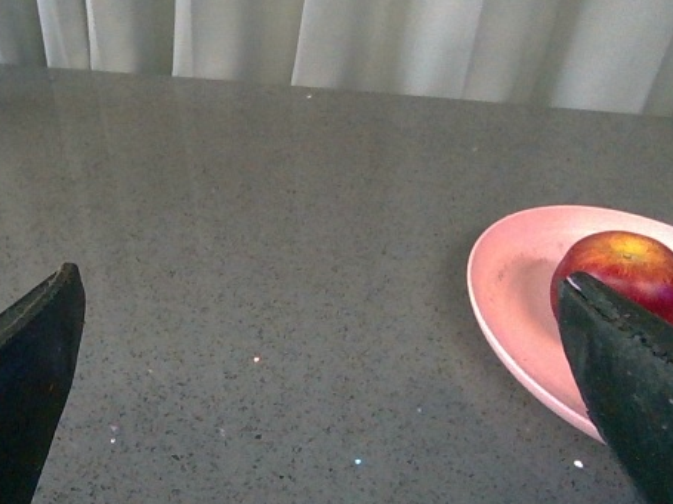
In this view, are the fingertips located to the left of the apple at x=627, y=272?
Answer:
yes
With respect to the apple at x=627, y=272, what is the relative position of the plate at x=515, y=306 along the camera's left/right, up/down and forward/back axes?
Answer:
left by 1.6 inches; down by 1.4 inches; forward by 2.6 inches
